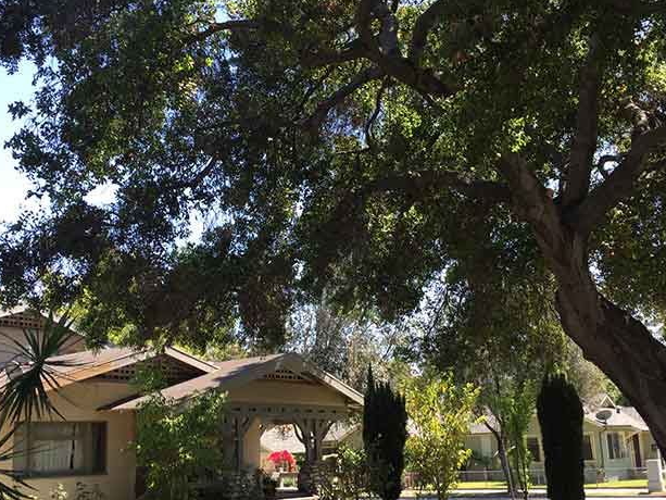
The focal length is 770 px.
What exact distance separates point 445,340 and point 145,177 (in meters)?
8.15

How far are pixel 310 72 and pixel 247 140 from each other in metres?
1.92

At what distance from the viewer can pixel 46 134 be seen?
38.6ft

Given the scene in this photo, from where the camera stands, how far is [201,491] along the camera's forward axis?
20251 mm

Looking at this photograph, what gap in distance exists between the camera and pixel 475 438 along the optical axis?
164 ft

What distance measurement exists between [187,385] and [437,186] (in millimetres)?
11252

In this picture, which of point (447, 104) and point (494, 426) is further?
point (494, 426)

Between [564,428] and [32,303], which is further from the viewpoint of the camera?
[564,428]

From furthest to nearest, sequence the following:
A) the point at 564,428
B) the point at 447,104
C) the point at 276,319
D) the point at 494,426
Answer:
the point at 494,426, the point at 564,428, the point at 276,319, the point at 447,104

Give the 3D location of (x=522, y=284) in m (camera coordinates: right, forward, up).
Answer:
(4.08, 16.72, -0.74)

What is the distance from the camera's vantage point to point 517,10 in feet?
35.5

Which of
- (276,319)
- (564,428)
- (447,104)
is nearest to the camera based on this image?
(447,104)

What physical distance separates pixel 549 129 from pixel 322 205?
4.47 m

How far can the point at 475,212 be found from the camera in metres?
15.5

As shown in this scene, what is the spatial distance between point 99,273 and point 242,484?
10.8 meters

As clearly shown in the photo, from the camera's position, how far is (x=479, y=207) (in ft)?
50.7

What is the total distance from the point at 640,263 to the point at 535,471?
30.2m

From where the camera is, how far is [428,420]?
801 inches

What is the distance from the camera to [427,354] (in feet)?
59.0

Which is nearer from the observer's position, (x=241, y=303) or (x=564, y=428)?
(x=241, y=303)

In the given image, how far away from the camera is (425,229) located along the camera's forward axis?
16.1m

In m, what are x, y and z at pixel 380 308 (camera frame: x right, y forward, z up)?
(1.03, 16.70, -1.26)

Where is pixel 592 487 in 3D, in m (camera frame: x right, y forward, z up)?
(13.00, 38.52, -11.89)
